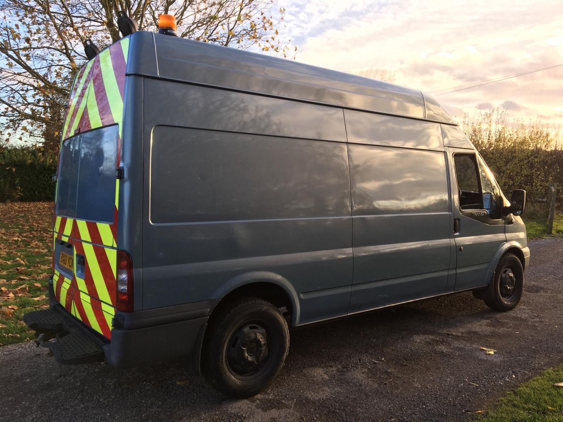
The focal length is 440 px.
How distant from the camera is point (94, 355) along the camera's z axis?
2906mm

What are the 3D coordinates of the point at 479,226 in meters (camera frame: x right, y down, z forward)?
(2.29, 0.19, 5.05)

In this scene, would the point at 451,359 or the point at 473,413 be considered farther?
the point at 451,359

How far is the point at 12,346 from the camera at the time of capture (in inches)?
167

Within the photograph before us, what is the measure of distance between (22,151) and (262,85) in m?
16.7

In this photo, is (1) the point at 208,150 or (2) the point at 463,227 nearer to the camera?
(1) the point at 208,150

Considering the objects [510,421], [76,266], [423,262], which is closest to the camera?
[510,421]

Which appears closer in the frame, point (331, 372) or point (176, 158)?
point (176, 158)

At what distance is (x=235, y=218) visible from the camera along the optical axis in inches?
127

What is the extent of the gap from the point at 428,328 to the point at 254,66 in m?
3.40

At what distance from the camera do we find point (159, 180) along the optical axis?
2.91 m

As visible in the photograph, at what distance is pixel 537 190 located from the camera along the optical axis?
15.0 metres

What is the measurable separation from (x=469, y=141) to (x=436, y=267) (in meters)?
1.71

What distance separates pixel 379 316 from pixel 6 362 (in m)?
3.91

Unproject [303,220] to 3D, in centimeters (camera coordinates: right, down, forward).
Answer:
(18, 8, 360)

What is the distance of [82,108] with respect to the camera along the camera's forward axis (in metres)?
3.60

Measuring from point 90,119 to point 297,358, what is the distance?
8.98ft

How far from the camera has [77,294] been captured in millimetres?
3430

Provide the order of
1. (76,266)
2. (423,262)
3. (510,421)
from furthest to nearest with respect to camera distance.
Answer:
(423,262)
(76,266)
(510,421)

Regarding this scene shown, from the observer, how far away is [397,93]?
447cm

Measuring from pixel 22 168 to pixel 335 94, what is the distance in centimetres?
1796

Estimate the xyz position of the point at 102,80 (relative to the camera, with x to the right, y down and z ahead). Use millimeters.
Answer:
(-1354, -989, 3295)

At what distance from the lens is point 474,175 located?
5.18 meters
